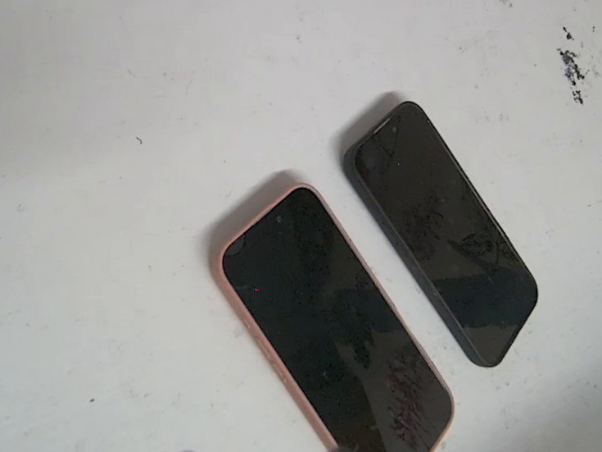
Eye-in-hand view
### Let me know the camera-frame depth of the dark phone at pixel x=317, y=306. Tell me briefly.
28.5 centimetres from the camera.

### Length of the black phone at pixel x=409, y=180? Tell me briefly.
around 14.9 centimetres

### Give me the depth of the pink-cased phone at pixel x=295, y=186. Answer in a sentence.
That's 30.0 centimetres.

